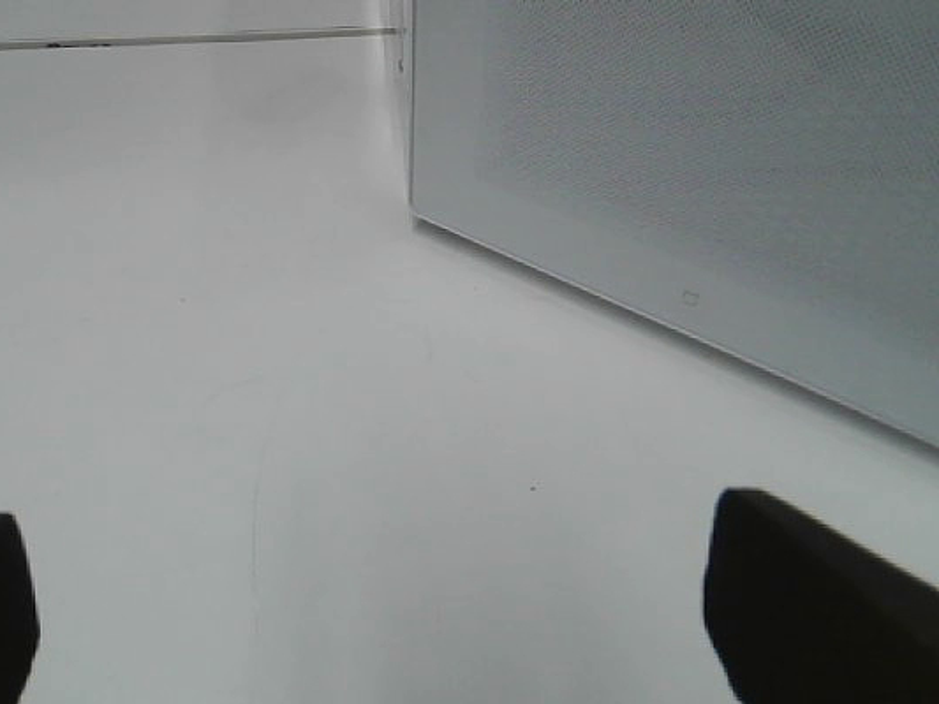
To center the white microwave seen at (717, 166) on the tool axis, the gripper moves 154 mm right and 26 mm up.
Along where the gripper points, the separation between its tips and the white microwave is 285 mm.
